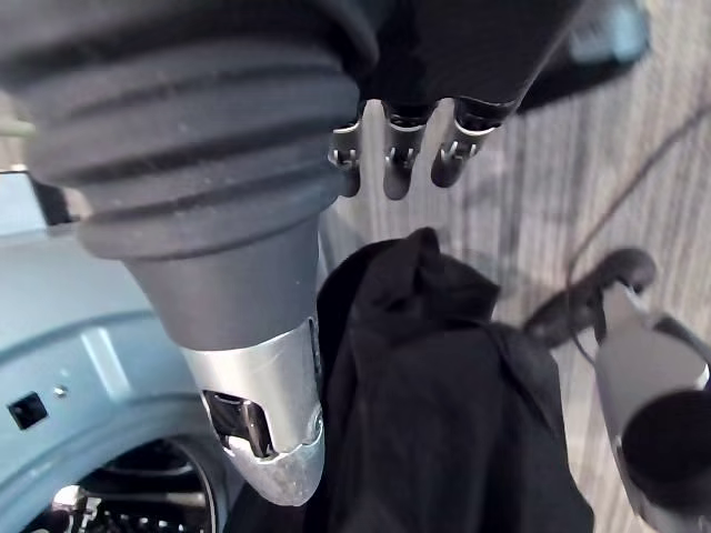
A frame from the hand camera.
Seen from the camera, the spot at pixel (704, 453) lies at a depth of 21.4 cm.
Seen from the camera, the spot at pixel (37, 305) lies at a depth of 18.4 cm.
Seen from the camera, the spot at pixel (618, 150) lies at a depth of 42.5 cm.
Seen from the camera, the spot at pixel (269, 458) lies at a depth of 6.8 cm.
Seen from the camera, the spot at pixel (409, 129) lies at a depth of 11.9 cm.
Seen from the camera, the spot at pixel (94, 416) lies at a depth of 20.8 cm.
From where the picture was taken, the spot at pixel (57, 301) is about 19.3 cm away.
